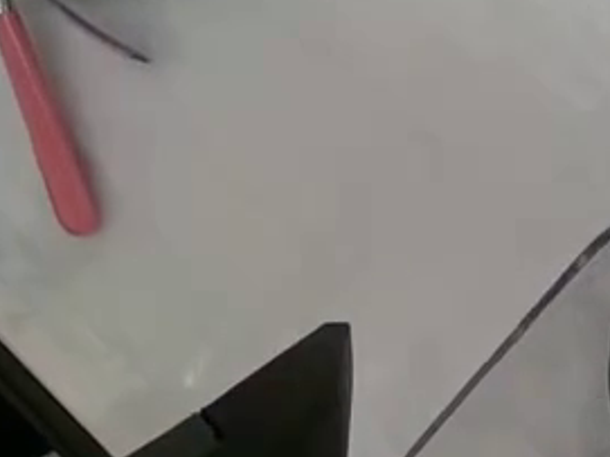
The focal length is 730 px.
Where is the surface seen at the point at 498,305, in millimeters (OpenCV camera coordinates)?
(70, 28, 256)

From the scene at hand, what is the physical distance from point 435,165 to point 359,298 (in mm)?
60

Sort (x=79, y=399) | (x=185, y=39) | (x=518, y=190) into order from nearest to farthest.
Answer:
(x=518, y=190), (x=185, y=39), (x=79, y=399)

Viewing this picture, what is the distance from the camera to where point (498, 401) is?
0.259 meters

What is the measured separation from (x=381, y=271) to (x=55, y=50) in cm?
17.3

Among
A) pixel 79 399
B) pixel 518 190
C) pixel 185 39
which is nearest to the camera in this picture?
pixel 518 190

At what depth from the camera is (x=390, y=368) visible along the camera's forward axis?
0.916 ft

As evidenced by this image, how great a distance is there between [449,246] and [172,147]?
0.125 meters

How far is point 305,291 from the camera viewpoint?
0.964ft

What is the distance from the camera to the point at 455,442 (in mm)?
269

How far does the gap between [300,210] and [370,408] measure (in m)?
0.082

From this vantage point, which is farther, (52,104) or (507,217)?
(52,104)

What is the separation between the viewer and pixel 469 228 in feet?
0.848

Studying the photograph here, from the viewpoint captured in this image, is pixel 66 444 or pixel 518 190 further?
pixel 66 444

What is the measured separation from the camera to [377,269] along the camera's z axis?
0.278 meters

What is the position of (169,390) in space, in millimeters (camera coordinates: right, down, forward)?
(-57, 71, 332)

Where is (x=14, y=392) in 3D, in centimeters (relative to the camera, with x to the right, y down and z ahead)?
(-13.7, 7.9, 37.4)

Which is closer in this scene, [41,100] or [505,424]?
[505,424]

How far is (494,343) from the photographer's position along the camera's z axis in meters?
0.258

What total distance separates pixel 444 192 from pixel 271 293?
8.5 cm

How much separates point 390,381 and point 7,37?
8.47 inches

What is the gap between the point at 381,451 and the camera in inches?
11.22

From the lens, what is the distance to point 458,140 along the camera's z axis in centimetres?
25.7
